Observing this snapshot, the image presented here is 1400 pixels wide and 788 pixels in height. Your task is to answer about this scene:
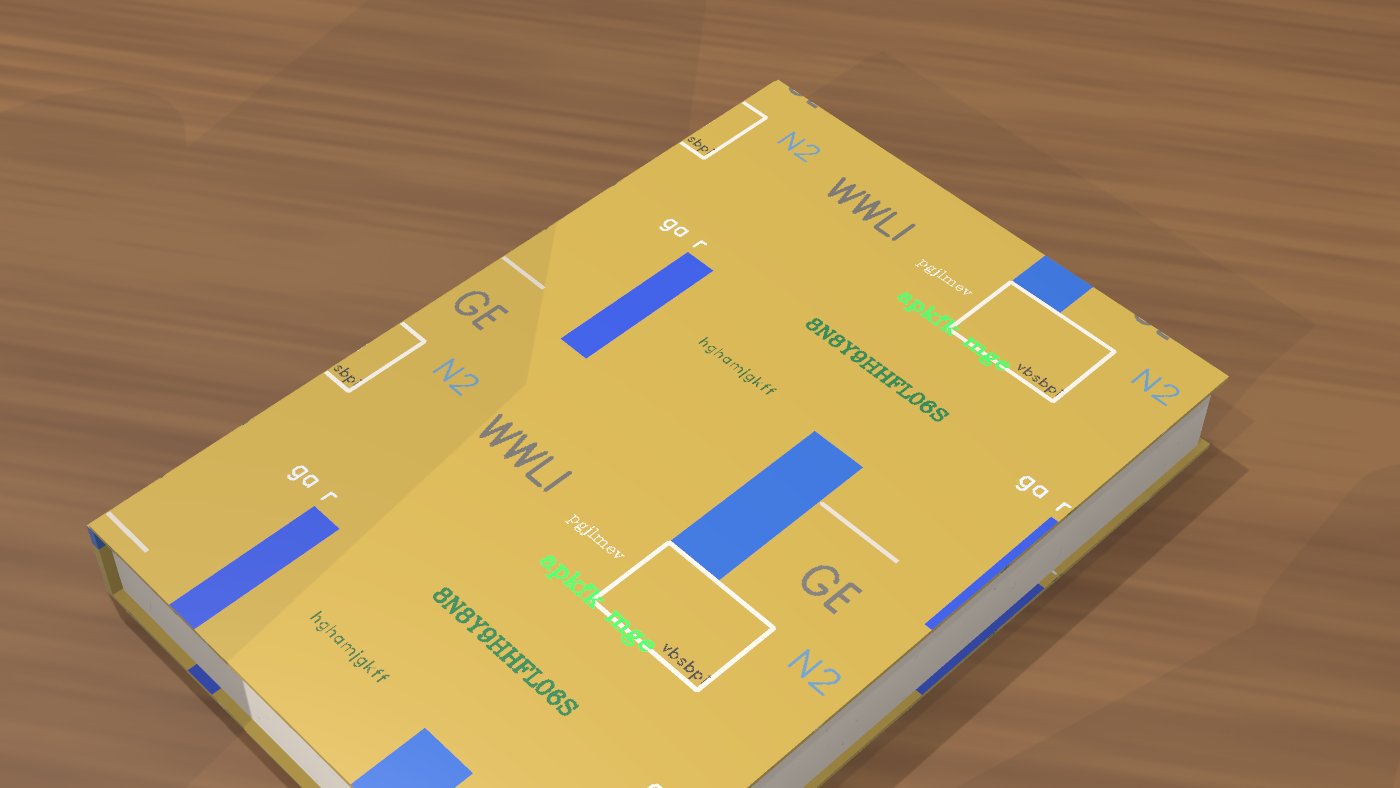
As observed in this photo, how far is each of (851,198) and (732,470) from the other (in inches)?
2.92

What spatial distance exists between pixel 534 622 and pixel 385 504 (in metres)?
0.037

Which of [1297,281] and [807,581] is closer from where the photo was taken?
[807,581]

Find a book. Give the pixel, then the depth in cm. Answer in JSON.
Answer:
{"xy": [665, 484], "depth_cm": 39.0}

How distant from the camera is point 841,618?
371 millimetres

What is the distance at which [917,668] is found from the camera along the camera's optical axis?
0.380 m

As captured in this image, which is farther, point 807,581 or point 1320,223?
point 1320,223

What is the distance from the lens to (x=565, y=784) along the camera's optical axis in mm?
350

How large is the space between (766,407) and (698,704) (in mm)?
65

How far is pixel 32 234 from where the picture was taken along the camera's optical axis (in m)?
0.459

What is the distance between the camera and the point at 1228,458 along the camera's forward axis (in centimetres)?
42.2

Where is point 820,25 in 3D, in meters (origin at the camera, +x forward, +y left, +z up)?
(0.507, -0.027, 0.084)

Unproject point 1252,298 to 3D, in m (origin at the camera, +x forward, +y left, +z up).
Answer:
(0.451, -0.112, 0.019)

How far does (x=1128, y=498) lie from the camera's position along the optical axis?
0.411 m

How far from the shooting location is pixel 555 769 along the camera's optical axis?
35.1 cm

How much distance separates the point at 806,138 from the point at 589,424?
0.287 ft

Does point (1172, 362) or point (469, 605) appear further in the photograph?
point (1172, 362)

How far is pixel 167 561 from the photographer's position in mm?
378
